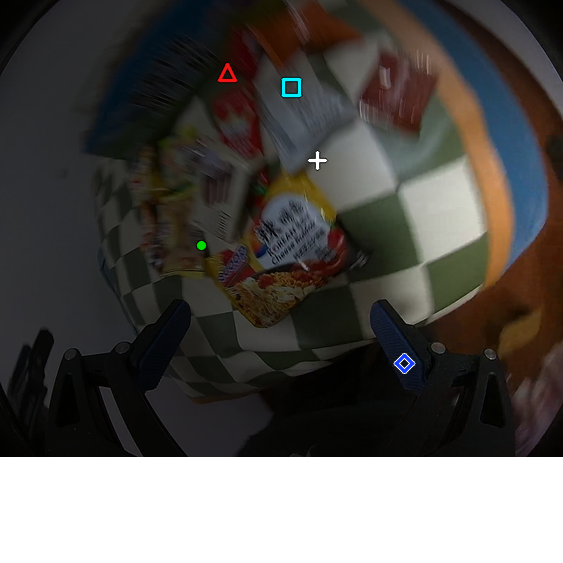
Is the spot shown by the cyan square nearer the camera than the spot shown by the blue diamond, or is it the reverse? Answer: the spot shown by the blue diamond
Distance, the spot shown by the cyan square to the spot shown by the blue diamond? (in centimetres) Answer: approximately 23.0 cm
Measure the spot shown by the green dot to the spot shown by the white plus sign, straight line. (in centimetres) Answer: approximately 16.2 cm
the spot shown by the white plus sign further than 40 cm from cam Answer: no
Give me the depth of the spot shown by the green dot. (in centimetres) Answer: approximately 24.7 cm
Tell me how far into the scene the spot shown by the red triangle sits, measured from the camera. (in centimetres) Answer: approximately 21.0 cm
